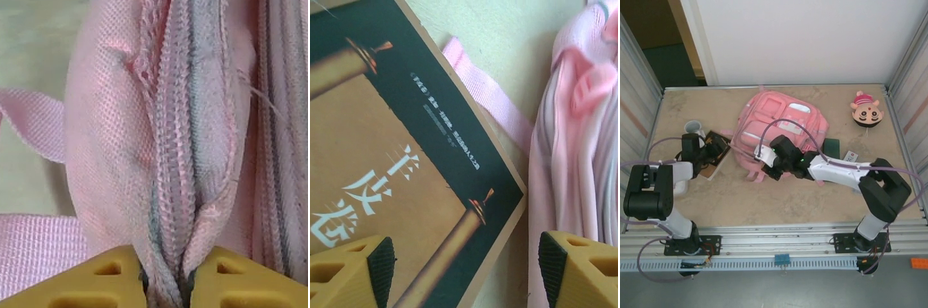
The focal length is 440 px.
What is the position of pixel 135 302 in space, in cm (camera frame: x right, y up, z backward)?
(-0.3, -2.3, -7.0)

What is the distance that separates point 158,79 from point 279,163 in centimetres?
4.6

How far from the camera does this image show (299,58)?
12.3 cm

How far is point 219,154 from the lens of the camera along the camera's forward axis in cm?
8.2

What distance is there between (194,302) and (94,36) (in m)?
0.058

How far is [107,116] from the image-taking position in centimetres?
8.9

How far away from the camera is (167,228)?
78mm

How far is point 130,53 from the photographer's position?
0.091 meters

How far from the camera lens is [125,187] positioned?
0.086 metres

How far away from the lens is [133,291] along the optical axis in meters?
0.073

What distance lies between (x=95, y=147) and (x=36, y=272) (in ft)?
0.140

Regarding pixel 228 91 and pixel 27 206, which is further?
pixel 27 206

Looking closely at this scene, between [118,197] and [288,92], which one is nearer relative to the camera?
[118,197]

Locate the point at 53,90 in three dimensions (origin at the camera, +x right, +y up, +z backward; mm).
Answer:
(-43, 28, -192)

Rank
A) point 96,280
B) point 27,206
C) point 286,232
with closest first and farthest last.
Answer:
point 96,280
point 286,232
point 27,206

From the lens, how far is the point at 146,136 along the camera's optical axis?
87mm

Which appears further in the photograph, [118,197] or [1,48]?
[1,48]

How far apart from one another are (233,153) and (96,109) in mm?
29

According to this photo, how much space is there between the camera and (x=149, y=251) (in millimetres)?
79

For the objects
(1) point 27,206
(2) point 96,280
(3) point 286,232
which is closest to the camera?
(2) point 96,280

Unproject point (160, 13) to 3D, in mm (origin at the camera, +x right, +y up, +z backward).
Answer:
(1, 31, -93)
